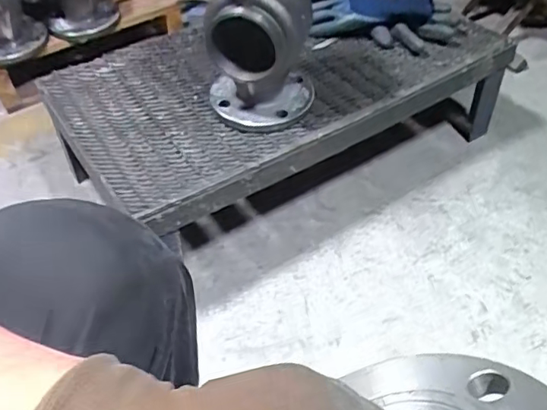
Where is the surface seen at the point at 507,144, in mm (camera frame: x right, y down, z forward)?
(444, -115, 1070)

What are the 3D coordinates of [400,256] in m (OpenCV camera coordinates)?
(0.205, 0.083, 0.906)

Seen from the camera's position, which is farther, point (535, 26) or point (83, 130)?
point (535, 26)

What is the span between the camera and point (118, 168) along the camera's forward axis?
0.80 meters

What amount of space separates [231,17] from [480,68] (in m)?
0.46

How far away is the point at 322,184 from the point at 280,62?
293mm

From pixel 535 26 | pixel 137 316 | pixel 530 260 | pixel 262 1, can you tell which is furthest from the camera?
pixel 535 26

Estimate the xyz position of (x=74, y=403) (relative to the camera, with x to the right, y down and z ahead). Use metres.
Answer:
(-0.071, 0.071, 0.200)

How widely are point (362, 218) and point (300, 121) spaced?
0.785 feet

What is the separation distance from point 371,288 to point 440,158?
1.029 feet

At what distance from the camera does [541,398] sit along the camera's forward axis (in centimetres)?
25.9

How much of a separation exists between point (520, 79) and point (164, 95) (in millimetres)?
765

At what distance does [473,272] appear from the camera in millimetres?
870

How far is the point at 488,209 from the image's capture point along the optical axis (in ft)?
3.15

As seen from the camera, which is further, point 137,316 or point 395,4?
point 395,4

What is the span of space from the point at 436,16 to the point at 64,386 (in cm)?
91.1

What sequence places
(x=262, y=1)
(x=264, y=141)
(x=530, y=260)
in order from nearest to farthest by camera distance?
(x=262, y=1), (x=264, y=141), (x=530, y=260)

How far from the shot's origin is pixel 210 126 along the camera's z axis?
828mm

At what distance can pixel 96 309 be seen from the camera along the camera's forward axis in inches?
12.80

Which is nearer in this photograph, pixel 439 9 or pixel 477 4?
pixel 439 9

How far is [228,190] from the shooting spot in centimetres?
75.4

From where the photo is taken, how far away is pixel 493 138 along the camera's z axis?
107.8cm

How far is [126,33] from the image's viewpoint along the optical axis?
1283 mm
